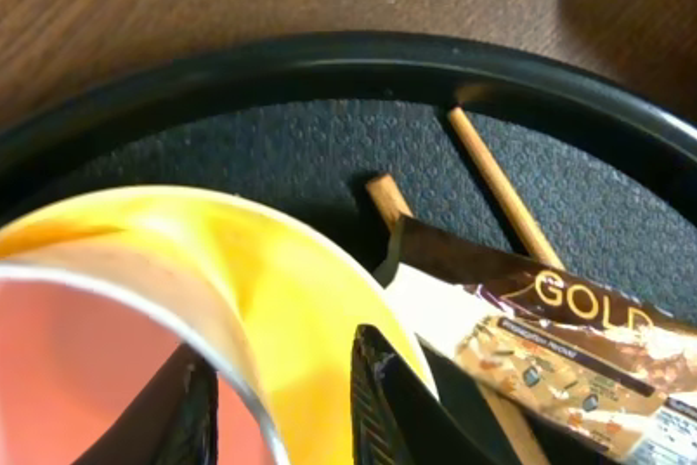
- Should a rope on the wooden chopsticks at pixel (507, 198) be pulled leftwards to centre it in the frame?
- Yes
- Reading the photo left to right like a line of English text, do you come to the wooden chopsticks at pixel (507, 198) after or before the photo's centre?
- After
